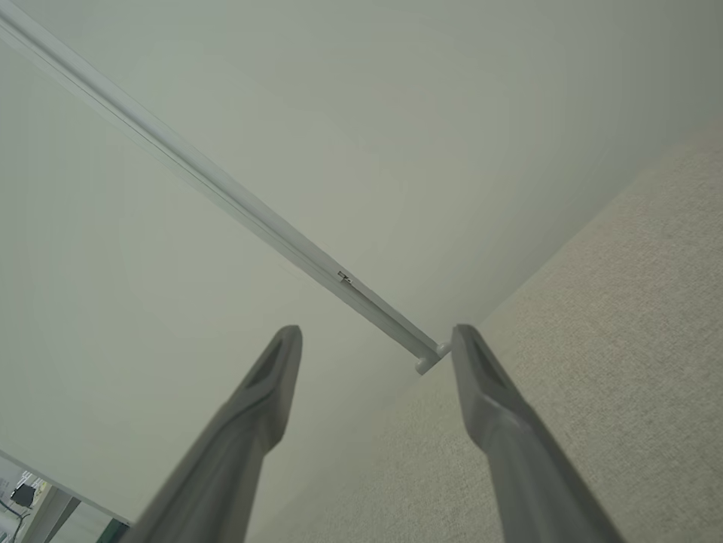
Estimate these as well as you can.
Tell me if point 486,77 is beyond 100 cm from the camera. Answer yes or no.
no
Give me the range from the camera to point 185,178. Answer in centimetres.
70.3
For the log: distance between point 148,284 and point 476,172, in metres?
0.684
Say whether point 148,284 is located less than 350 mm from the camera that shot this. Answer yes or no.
no
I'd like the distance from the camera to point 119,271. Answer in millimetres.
778
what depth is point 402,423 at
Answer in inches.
16.8
